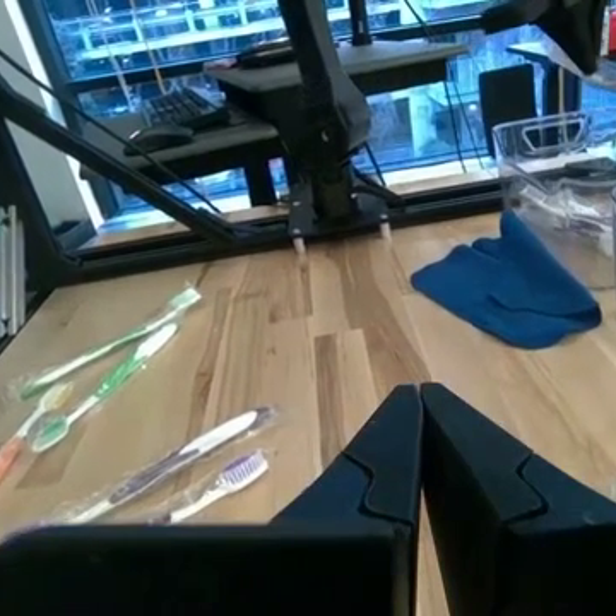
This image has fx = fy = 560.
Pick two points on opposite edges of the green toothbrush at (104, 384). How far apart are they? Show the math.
True span ≈ 16.5 cm
Edges: (33, 448), (172, 324)
Span in pixels = √((172 − 33)² + (448 − 324)²) = 186 px
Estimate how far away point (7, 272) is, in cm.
60.3
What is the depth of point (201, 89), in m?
1.36
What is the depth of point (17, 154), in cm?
61.0
